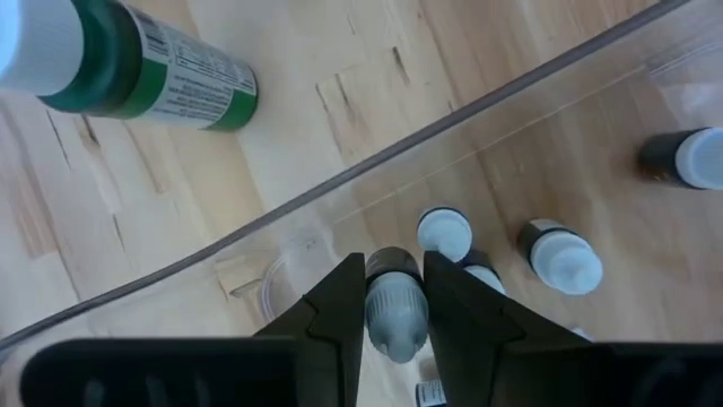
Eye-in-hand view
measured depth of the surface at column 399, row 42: 6 in
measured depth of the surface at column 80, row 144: 8 in
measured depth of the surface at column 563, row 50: 5 in
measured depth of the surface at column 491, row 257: 6 in
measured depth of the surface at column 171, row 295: 8 in
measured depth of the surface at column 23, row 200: 8 in
